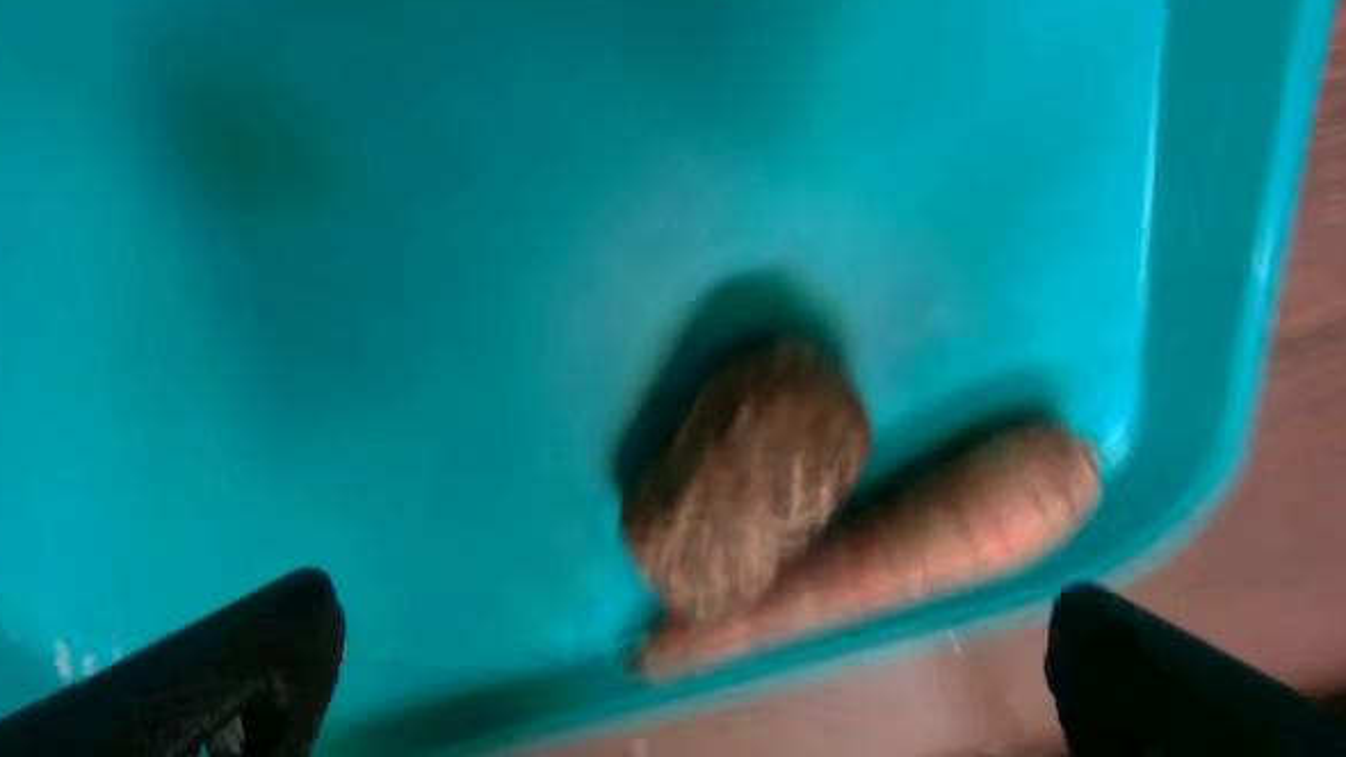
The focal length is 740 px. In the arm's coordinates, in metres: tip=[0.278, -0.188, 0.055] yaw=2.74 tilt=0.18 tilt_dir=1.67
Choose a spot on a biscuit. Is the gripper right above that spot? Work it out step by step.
Biscuit: at (749, 470)
Where the gripper would land: (668, 341)
Gap right in the image: about 0.013 m
Gap up in the image: about -0.013 m
Image right, in the arm's axes = (cos(yaw), sin(yaw)) = (cos(2.74), sin(2.74)) = (-0.920, 0.391)
Image up, in the arm's axes = (-sin(yaw), cos(yaw)) = (-0.391, -0.920)
Move = gap right * image right + gap up * image up = 0.013 * (-0.920, 0.391) + (-0.013) * (-0.391, -0.920) = (-0.007, 0.017) m
Target = tip + move = (0.278, -0.188) + (-0.007, 0.017) = (0.271, -0.171) m
Distance to move = sqrt((-0.007)^2 + 0.017^2) = 0.018 m
Lined up (within 0.02 m)? 0.018 < 0.02, so yes
